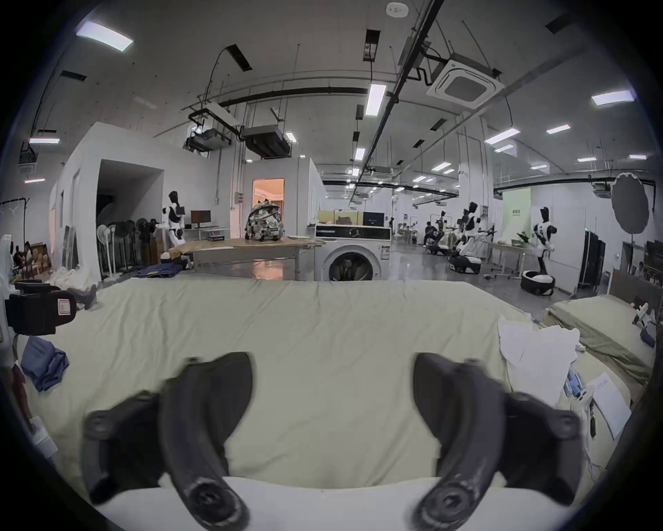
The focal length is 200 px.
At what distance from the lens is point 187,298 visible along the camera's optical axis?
640 mm

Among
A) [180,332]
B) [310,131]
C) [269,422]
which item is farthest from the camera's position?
[310,131]

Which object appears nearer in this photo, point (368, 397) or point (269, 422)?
point (269, 422)

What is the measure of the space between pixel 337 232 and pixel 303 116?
701.2 cm

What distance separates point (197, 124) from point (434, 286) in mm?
6192

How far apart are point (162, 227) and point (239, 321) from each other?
12.469 feet

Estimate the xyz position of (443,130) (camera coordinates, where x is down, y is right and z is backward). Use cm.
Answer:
(-559.2, 462.0, -597.6)

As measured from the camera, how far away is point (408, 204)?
7250 millimetres

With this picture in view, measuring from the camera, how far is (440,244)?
6074 millimetres

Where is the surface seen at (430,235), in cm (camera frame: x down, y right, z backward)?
(-111.8, 371.3, -674.2)

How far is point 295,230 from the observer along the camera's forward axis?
635.6 centimetres

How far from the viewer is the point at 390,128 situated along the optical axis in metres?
6.786

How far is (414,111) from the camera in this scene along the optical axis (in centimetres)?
517.5

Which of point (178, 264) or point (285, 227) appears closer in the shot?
point (178, 264)

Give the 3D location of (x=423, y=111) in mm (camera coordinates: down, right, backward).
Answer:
(-5500, 3304, -5073)

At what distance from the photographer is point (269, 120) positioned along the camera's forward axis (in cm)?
589.7

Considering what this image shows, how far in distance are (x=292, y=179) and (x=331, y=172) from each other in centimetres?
249.3

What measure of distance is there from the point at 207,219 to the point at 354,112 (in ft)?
20.486

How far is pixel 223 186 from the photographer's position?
17.488ft

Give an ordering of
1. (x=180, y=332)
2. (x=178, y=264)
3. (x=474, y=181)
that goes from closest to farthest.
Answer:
1. (x=180, y=332)
2. (x=178, y=264)
3. (x=474, y=181)

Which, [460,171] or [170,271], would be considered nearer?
[170,271]

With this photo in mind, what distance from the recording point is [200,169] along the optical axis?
469.4 cm

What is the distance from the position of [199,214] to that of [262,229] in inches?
188.23
